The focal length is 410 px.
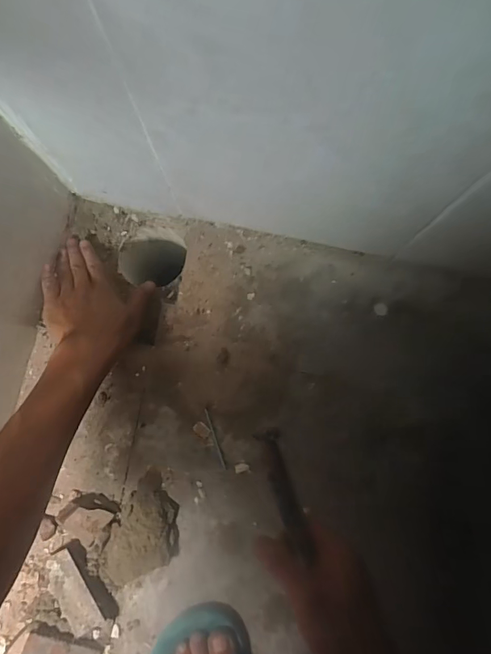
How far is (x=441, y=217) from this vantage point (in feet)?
1.22

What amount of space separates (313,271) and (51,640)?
498 mm

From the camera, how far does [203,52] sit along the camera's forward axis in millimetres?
235

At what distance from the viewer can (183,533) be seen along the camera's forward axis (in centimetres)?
44.9

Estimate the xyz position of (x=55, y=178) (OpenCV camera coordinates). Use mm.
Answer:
(-212, -165, 463)

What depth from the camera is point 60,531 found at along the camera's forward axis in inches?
17.64

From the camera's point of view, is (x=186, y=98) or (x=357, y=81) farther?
(x=186, y=98)

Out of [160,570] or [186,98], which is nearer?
[186,98]

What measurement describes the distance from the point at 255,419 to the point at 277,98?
320mm

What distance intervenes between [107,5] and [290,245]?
1.003ft

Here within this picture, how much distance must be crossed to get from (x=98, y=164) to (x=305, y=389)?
12.77 inches

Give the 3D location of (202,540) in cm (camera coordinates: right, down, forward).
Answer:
(-4.8, 24.0, 44.7)

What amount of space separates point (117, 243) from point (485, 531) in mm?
548

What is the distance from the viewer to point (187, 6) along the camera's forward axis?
20.9 cm

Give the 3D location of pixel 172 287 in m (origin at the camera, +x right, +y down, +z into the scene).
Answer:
(-0.091, -0.049, 0.512)

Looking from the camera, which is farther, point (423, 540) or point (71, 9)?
point (423, 540)

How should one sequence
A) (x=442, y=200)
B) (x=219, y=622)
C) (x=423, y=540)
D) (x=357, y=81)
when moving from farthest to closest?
(x=423, y=540), (x=219, y=622), (x=442, y=200), (x=357, y=81)

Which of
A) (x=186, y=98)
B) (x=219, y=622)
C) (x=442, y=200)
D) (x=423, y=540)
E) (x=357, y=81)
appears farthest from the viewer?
(x=423, y=540)

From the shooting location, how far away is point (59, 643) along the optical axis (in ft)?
1.38

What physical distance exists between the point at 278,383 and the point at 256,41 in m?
0.33

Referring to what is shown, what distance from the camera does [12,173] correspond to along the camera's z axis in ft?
1.27

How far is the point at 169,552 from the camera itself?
438mm

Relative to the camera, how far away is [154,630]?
433mm
